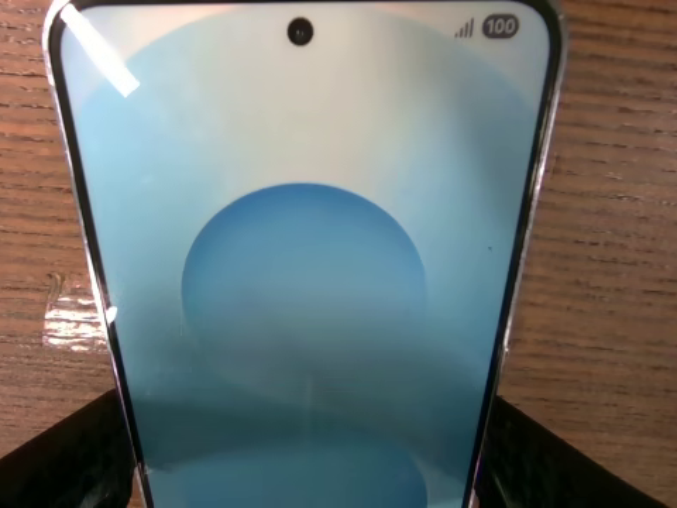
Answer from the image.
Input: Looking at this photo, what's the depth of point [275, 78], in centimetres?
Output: It's about 6.2 centimetres away.
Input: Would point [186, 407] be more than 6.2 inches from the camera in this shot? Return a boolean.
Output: false
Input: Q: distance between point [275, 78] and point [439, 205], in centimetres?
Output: Roughly 3.0 centimetres.
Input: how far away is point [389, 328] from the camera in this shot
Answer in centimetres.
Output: Its depth is about 7.9 centimetres.
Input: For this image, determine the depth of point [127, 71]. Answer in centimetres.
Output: The camera is 6.1 centimetres from point [127, 71].
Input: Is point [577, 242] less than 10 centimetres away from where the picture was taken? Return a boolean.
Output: true
